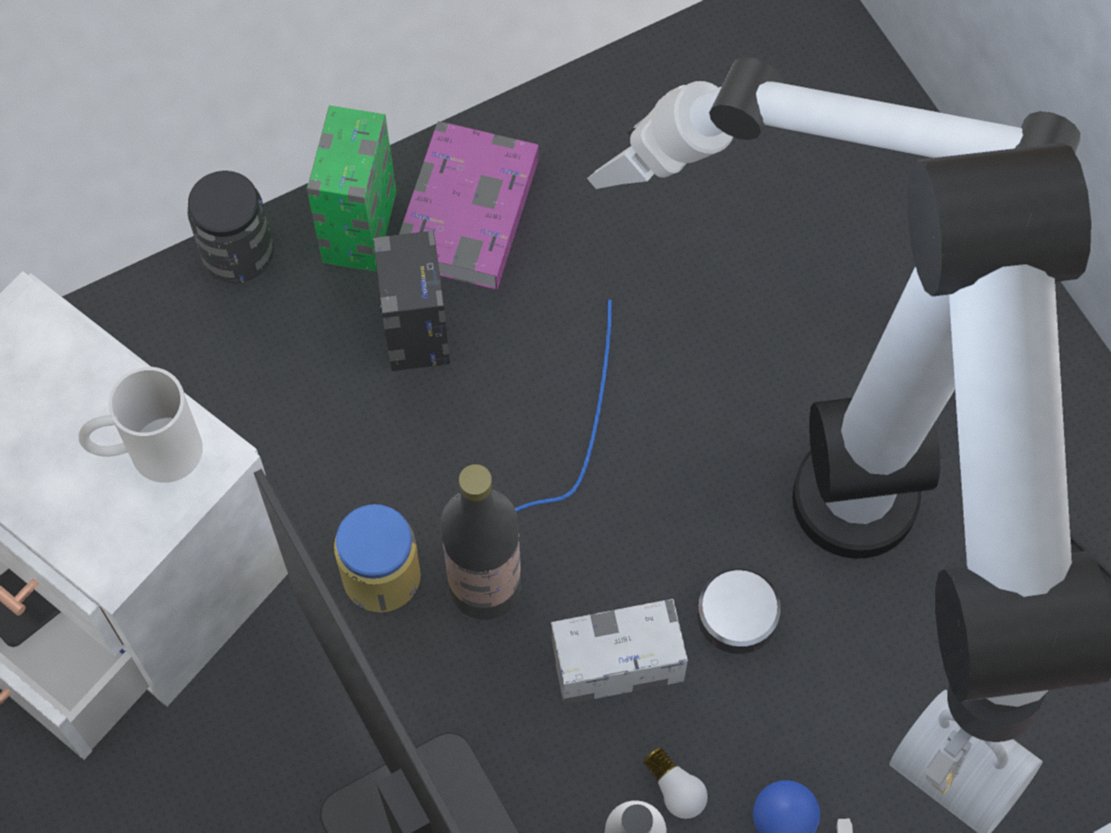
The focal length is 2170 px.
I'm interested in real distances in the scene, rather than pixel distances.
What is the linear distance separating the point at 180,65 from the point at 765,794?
73.31 inches

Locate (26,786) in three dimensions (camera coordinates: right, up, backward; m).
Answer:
(-0.538, -0.376, -2.202)

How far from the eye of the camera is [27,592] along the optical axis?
80.59 inches

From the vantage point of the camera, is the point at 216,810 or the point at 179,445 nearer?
the point at 179,445

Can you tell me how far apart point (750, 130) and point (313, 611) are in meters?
0.63

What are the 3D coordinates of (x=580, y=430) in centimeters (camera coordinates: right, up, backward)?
(2.7, -1.6, -235.8)

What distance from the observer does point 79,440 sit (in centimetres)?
195.1

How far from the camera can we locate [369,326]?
2.41m

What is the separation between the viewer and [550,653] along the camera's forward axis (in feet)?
7.41

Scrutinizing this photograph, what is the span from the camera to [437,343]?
2338mm

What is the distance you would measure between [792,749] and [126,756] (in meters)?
0.68

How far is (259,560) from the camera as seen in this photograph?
2.19 meters

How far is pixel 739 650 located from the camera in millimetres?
2241

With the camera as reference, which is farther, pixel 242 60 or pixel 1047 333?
pixel 242 60

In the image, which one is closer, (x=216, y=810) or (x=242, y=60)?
(x=216, y=810)

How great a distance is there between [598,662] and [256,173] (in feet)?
4.95

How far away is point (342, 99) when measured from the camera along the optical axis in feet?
11.47
